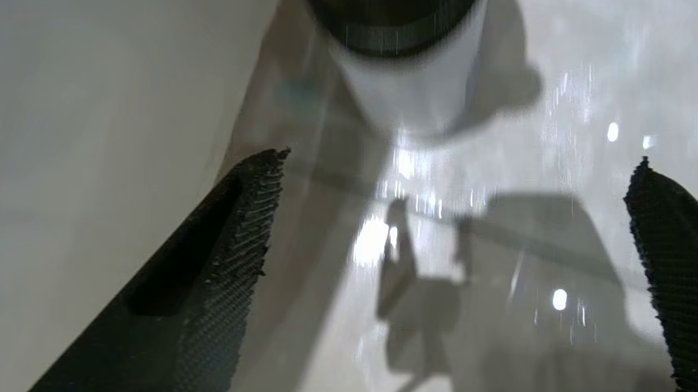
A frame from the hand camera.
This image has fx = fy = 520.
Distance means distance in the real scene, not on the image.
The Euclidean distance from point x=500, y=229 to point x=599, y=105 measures 9 cm.
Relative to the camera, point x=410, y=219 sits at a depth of 28 cm.
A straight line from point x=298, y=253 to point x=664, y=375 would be 20 cm long.
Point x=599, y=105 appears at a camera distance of 27 cm.
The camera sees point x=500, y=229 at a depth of 27 cm.
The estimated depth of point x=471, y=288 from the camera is 27 cm.
